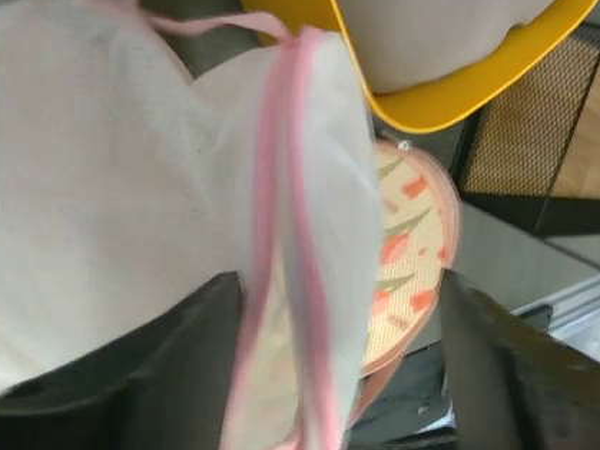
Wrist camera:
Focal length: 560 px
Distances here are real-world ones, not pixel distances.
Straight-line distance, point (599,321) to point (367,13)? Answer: 744 millimetres
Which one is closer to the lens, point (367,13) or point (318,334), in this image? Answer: point (318,334)
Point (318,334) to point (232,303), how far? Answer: 24 millimetres
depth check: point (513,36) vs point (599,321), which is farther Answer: point (599,321)
